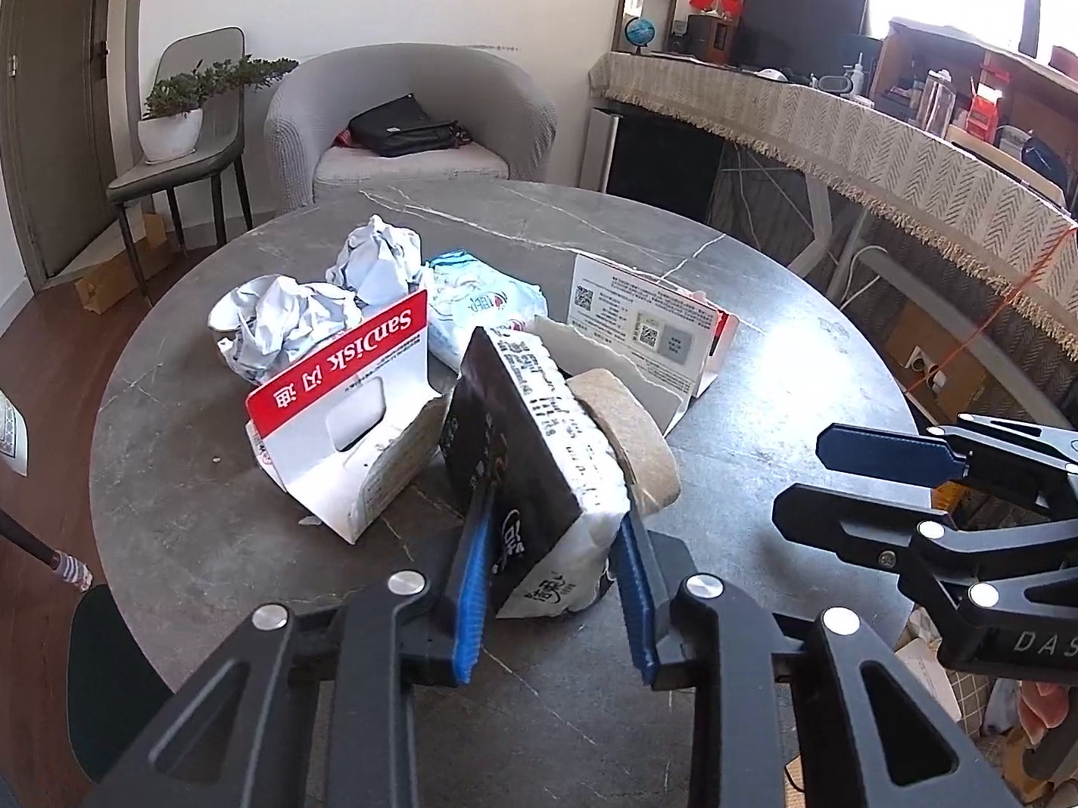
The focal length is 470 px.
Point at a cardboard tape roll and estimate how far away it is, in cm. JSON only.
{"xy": [632, 437], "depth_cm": 13.9}
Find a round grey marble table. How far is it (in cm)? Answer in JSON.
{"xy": [783, 347], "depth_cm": 25.8}
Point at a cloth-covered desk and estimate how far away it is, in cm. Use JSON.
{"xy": [896, 134], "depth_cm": 55.0}
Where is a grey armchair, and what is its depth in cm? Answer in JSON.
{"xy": [481, 101], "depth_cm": 114.0}
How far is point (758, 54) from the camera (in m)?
1.25
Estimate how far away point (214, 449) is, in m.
0.15
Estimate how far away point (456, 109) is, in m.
1.21
